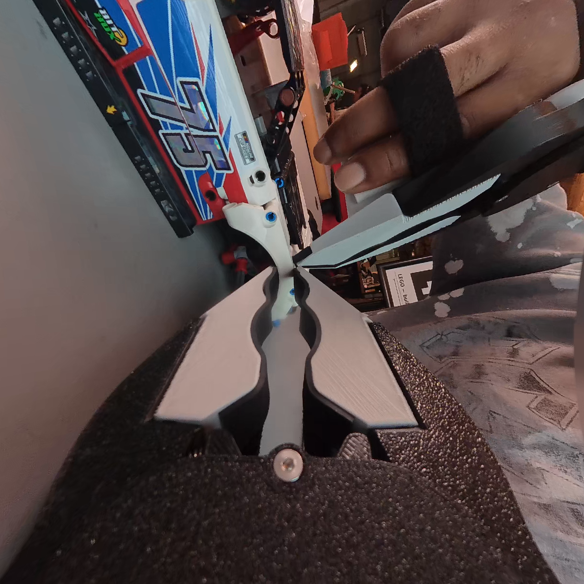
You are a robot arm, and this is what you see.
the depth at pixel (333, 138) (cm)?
about 13.7 centimeters
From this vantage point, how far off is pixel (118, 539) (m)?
about 0.041 meters
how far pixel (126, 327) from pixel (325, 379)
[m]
about 0.073 meters
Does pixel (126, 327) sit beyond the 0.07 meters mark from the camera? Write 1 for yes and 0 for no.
1
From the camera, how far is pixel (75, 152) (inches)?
about 3.4 inches
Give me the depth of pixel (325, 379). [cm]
about 7.4 centimeters
